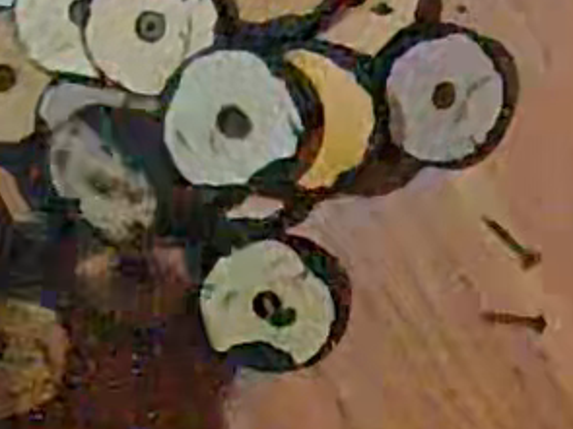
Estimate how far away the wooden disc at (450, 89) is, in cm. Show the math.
Edges: (450, 27), (450, 168)
True size: about 5.1 cm
Apparent size = 168 - 27 = 141 px
Focal length: about 1170 px
Depth = focal length * true size / apparent size = 1170 * 5.1 / 141 = 42.3 cm
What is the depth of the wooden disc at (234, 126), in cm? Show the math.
Edges: (163, 123), (305, 124)
True size: about 4.8 cm
Apparent size = sqrt((305 - 163)^2 + (124 - 123)^2) = 142 px
Depth = focal length * true size / apparent size = 1170 * 4.8 / 142 = 39.5 cm
